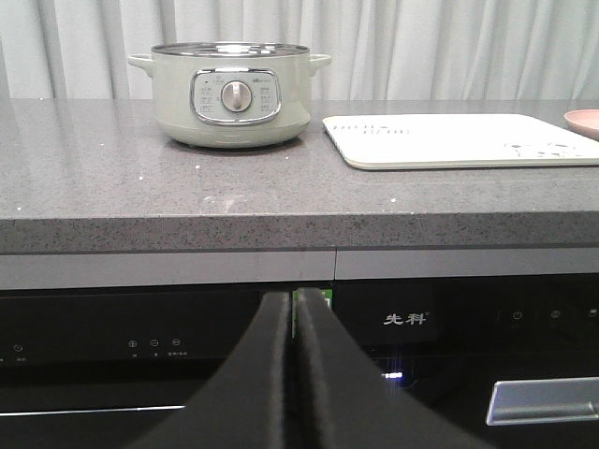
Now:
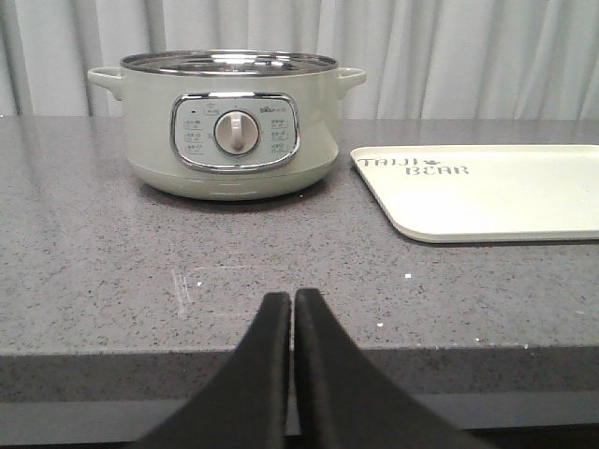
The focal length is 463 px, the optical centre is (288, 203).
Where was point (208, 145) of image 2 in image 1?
[216, 105]
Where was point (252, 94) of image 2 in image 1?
[247, 70]
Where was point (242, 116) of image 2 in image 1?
[240, 84]
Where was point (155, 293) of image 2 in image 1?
[186, 193]
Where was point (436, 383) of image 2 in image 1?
[359, 237]
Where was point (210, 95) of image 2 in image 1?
[217, 70]
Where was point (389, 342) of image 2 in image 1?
[330, 211]
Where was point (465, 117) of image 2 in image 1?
[422, 98]
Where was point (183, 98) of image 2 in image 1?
[199, 73]
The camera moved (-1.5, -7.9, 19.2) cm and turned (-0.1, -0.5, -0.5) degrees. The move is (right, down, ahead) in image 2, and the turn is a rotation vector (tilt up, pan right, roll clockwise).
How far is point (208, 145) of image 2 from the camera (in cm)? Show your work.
Match in image 1: (216, 105)
Lens distortion: small
With the camera's turn undone = (216, 105) rotated by (0.1, 0.5, 0.5) degrees = (221, 104)
Disparity in y = 104 − 145 = -41 px
Pixels from centre = 104 − 203 = -99 px
Depth = (focal length × move down − pixels from centre × move ahead) / disparity = (463 × (-7.9) − (-99) × 19.2) / (-41) = (-3657.7 − (-1900.8)) / (-41) = -1756.9 / (-41) = 42.9 cm
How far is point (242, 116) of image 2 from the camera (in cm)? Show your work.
Match in image 1: (240, 84)
Lens distortion: small
With the camera's turn undone = (240, 84) rotated by (0.1, 0.5, 0.5) degrees = (245, 83)
Disparity in y = 83 − 116 = -33 px
Pixels from centre = 83 − 203 = -120 px
Depth = (focal length × move down − pixels from centre × move ahead) / disparity = (463 × (-7.9) − (-120) × 19.2) / (-33) = (-3657.7 − (-2304)) / (-33) = -1353.7 / (-33) = 41.0 cm
